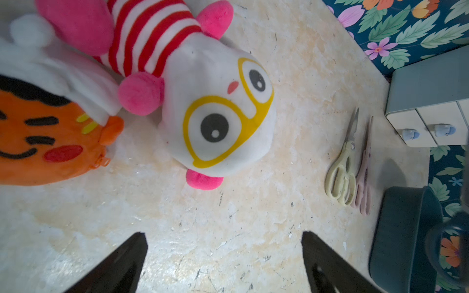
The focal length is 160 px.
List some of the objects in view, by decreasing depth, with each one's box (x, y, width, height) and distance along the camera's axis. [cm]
pink scissors: [351, 116, 22, 99]; 35.6 cm
dark teal plastic basket: [369, 187, 74, 106]; 32.0 cm
beige scissors: [325, 108, 34, 98]; 30.9 cm
white plush toy: [36, 0, 240, 190]; 12.3 cm
white plush toy: [0, 14, 122, 112]; 8.8 cm

